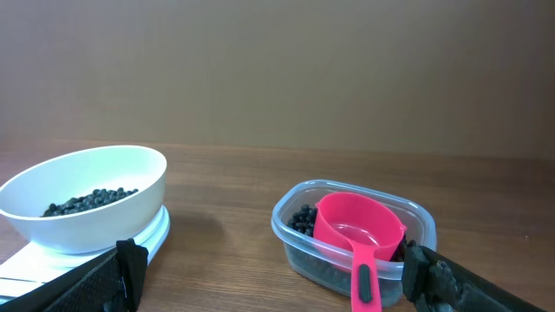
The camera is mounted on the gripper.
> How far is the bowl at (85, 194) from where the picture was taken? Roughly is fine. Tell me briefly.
Approximately 38 centimetres.
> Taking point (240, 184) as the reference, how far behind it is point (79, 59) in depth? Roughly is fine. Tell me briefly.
Estimated 10 centimetres.
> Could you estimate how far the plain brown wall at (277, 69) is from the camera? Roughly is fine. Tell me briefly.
Close to 57 centimetres.
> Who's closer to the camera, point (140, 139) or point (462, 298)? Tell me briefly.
Point (462, 298), I think.
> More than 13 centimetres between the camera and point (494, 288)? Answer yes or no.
no
